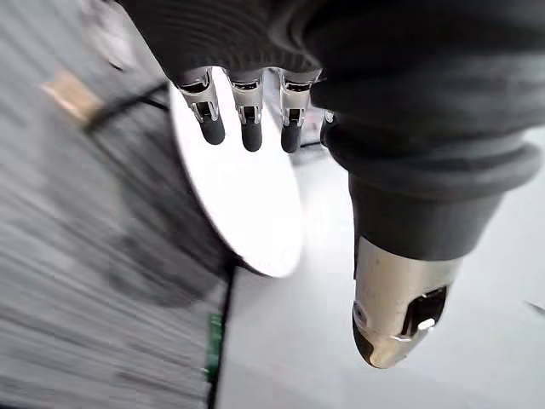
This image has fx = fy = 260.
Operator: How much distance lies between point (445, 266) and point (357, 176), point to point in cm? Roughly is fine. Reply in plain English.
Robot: That's roughly 4 cm.
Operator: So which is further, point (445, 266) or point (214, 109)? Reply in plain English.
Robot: Point (214, 109) is further.
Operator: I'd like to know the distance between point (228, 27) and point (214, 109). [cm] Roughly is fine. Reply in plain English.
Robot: ~8 cm
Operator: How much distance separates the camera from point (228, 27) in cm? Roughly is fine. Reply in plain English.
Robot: 7 cm.
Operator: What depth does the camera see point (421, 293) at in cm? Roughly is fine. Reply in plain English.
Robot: About 8 cm from the camera.
